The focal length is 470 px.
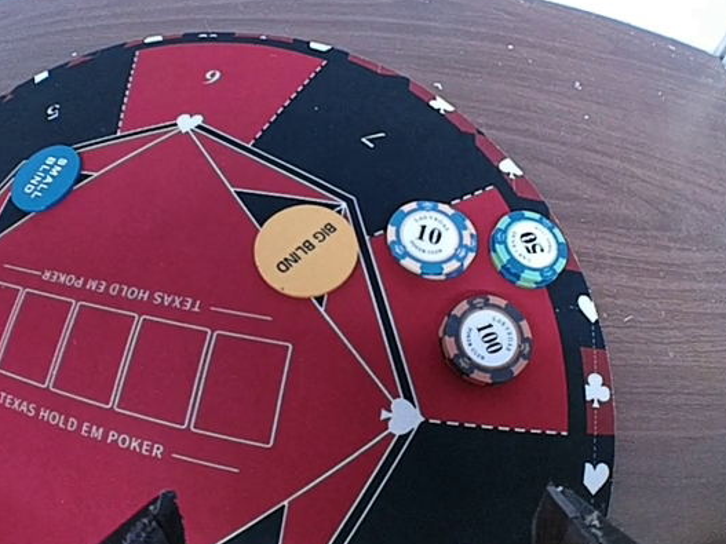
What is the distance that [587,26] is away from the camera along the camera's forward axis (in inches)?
13.80

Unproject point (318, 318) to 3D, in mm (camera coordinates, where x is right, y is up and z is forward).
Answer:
(-19, -21, 205)

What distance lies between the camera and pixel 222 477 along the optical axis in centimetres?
17.1

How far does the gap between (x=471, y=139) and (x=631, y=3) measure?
309 mm

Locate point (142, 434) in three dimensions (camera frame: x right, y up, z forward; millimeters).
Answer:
(-93, -69, 175)

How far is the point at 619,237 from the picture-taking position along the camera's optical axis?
241mm

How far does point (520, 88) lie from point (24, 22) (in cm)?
44.7

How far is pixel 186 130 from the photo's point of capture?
25.3 centimetres

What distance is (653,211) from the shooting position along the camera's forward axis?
25.4 centimetres

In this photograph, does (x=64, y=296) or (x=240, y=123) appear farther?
(x=240, y=123)

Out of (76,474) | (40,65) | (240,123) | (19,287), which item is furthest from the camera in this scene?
(40,65)

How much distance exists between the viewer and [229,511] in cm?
16.4

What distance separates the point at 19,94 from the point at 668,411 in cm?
46.5

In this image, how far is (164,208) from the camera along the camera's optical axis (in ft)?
0.745

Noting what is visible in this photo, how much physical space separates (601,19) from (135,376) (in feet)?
1.543

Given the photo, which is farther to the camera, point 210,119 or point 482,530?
point 210,119

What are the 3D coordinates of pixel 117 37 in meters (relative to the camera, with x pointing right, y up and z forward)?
(-0.192, 0.185, 0.301)

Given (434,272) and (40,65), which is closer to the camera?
(434,272)

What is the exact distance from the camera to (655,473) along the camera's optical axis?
0.593ft

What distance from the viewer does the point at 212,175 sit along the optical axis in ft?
0.783

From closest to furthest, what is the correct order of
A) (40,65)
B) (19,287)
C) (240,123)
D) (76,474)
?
1. (76,474)
2. (19,287)
3. (240,123)
4. (40,65)

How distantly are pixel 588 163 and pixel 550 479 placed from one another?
0.192 metres

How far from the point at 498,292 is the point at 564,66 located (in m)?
0.214
